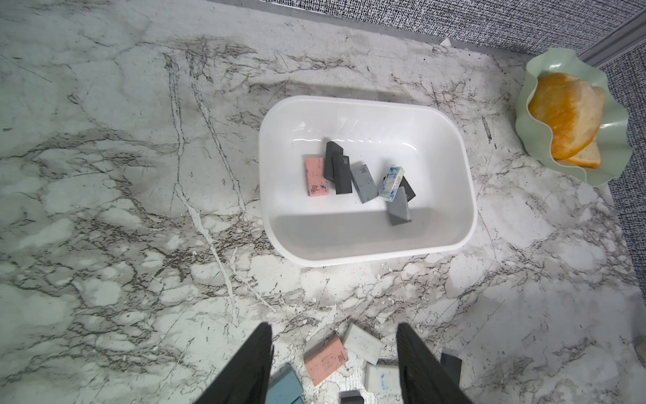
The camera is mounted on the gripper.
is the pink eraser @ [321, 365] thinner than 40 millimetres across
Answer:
yes
